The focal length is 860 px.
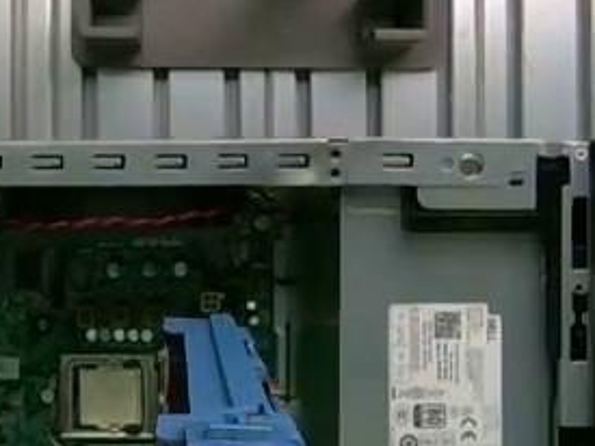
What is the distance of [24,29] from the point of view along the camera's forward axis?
453mm

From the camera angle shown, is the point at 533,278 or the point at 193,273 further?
the point at 193,273

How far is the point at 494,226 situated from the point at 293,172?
0.081 meters

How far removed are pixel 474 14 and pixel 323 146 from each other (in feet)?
0.728

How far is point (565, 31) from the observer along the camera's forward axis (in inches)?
19.71

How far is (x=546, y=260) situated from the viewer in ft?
1.106

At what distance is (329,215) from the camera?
1.144 feet

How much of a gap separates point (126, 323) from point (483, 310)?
0.647ft

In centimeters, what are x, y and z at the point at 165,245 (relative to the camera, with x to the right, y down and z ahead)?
(-7.1, 1.2, 45.7)

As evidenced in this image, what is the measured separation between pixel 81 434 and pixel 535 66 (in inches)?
12.71

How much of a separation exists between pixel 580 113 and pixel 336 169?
0.242m

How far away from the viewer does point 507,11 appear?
0.496 meters

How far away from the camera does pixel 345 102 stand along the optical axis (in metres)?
0.483

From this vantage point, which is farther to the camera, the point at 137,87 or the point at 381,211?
the point at 137,87

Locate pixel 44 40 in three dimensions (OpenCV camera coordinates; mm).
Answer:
(-140, -101, 455)

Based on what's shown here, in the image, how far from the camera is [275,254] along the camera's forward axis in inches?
18.41

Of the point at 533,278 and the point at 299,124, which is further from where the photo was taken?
the point at 299,124

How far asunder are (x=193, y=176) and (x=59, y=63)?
0.193 meters

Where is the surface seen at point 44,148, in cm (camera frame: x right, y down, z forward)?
(-9.0, -2.6, 29.5)

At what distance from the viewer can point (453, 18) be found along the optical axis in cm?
49.1

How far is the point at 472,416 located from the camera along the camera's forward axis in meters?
0.337
